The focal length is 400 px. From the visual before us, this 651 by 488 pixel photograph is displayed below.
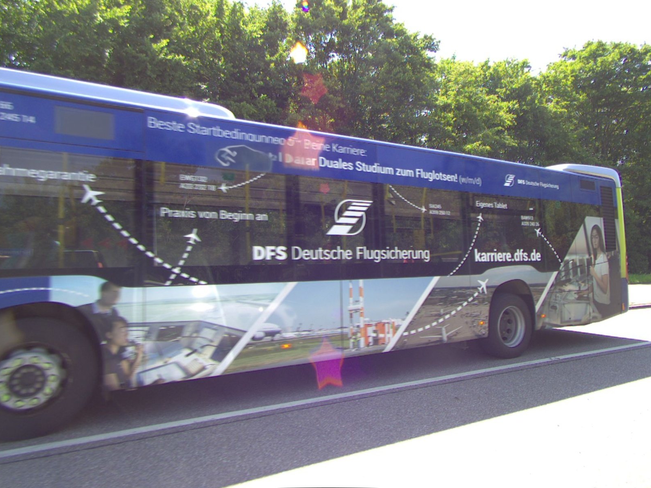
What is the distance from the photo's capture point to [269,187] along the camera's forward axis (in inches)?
204

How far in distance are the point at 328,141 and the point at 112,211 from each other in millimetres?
2412

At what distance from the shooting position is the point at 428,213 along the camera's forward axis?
850 centimetres

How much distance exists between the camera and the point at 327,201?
23.4 ft

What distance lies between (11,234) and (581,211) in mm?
9104

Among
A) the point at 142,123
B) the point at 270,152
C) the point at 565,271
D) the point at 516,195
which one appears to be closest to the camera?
the point at 142,123

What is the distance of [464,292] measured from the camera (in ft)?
18.2

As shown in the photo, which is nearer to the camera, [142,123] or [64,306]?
[64,306]

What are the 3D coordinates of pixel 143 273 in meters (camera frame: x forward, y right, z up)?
(3.69, -1.67, -0.26)

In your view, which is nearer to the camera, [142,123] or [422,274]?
[142,123]

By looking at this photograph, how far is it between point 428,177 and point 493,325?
7.44ft

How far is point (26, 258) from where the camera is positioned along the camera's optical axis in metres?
3.27

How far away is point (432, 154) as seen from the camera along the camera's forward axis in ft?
17.9

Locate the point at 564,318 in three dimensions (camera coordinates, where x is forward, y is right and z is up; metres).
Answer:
(6.59, 3.98, -1.18)

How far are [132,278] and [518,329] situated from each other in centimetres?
539

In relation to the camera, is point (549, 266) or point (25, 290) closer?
point (25, 290)

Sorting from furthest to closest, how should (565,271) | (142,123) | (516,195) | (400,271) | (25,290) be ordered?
(565,271) > (516,195) > (400,271) > (142,123) > (25,290)

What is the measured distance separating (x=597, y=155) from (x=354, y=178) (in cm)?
3027

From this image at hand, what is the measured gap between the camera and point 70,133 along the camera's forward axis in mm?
3502

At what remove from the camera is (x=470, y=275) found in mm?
5654

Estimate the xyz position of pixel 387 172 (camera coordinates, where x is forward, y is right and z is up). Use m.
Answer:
(5.07, 0.79, 0.87)

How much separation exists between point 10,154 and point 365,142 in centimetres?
352

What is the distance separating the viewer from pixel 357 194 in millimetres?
7110
